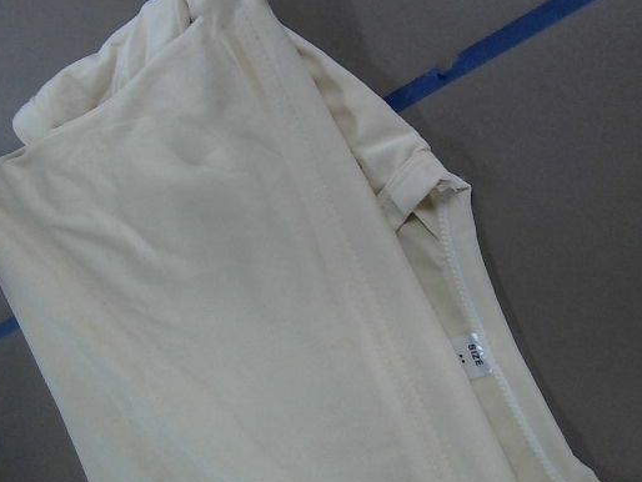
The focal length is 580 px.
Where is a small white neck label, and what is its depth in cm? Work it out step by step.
Position in the image: (466, 345)
Edges: (463, 336), (480, 376)
Span in the image = √((480 − 463)² + (376 − 336)²) = 43 px
Real span ≈ 1.9 cm
Distance = focal length × real span / span in the image = 580 × 1.9 / 43 = 25.6 cm
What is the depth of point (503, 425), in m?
0.26
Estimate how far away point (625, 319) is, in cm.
24.2
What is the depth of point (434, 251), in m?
0.27
